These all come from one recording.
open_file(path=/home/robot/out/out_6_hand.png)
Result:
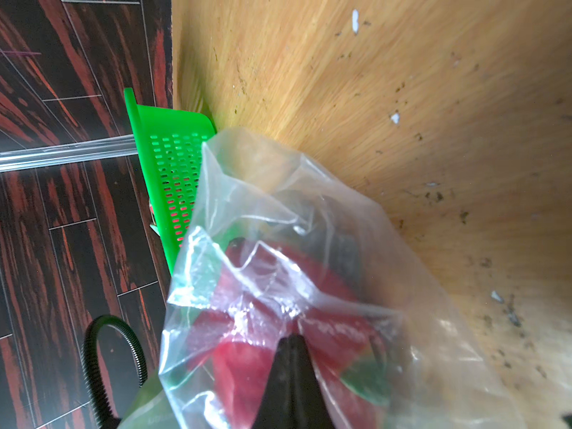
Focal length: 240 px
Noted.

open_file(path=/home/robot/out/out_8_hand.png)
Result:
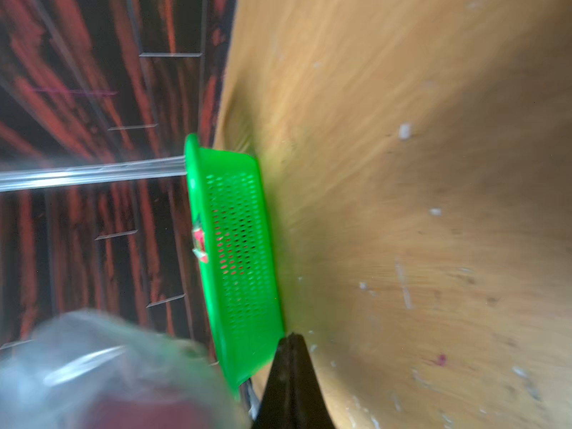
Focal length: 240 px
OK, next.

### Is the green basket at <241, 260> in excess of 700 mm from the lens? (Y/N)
N.

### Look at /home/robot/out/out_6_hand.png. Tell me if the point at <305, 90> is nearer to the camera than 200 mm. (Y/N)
Y.

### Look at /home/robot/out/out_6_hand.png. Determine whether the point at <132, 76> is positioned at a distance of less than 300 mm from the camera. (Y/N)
N.

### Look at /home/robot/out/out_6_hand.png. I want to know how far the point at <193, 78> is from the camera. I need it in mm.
379 mm from the camera.

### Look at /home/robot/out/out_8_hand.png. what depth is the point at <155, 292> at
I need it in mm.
About 782 mm from the camera.

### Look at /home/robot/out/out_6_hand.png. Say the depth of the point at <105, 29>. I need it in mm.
I'd estimate 433 mm.

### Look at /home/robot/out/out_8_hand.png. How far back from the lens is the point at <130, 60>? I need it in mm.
Close to 448 mm.

